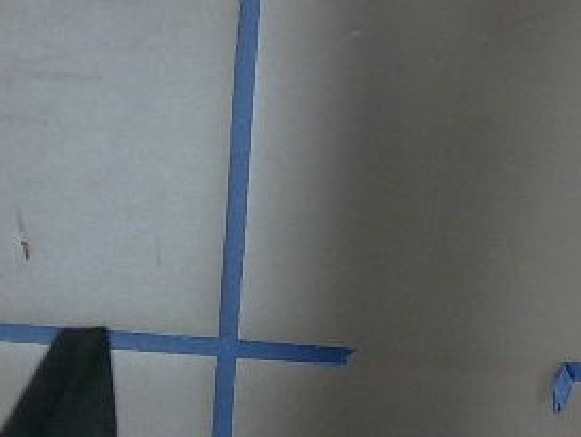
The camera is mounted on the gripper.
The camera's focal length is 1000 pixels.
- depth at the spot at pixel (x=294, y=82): 18.5 inches
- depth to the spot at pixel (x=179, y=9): 18.1 inches
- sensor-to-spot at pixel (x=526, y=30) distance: 17.9 inches
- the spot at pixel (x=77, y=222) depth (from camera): 19.6 inches
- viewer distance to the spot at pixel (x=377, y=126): 18.7 inches
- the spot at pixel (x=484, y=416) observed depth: 20.5 inches
